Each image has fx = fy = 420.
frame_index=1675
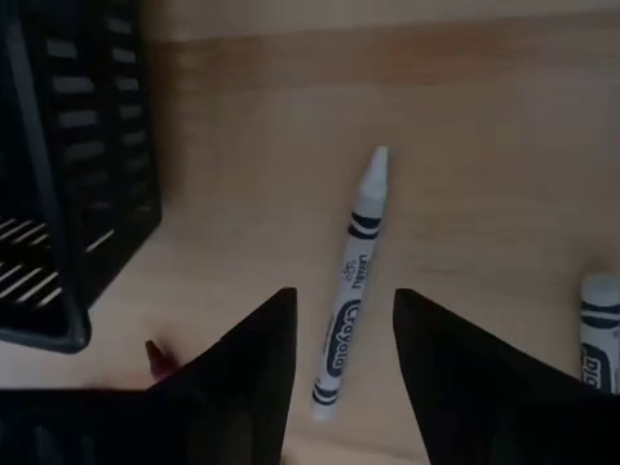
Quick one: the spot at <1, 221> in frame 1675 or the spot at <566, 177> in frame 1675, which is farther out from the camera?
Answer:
The spot at <1, 221> in frame 1675
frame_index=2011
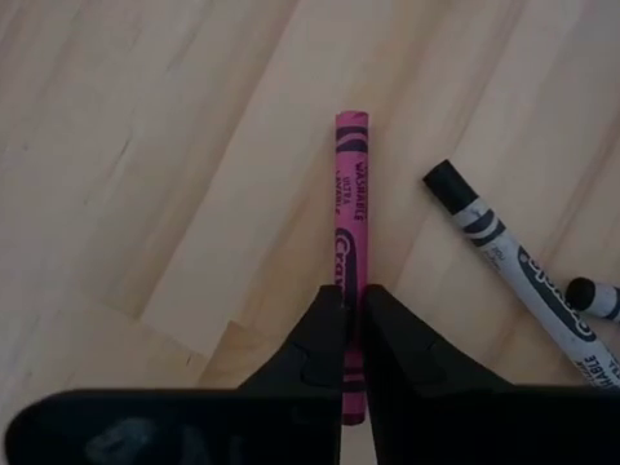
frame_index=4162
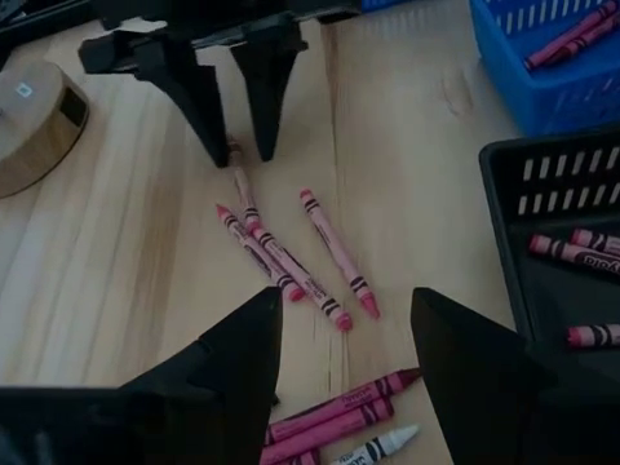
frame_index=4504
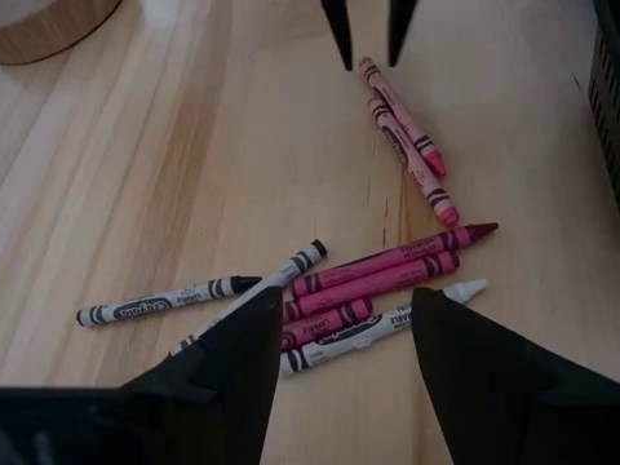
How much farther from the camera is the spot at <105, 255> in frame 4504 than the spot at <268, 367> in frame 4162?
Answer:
5.4 in
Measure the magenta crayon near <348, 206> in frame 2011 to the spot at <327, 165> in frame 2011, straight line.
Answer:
About 0.6 in
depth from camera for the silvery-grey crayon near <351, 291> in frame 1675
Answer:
About 4.9 in
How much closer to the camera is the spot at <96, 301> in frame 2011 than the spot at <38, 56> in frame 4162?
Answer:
14.4 in
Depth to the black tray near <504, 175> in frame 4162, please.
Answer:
About 7.6 in
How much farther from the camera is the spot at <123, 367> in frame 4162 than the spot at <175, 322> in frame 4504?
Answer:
2.1 in
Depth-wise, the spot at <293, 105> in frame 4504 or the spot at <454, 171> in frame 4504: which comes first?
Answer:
The spot at <454, 171> in frame 4504
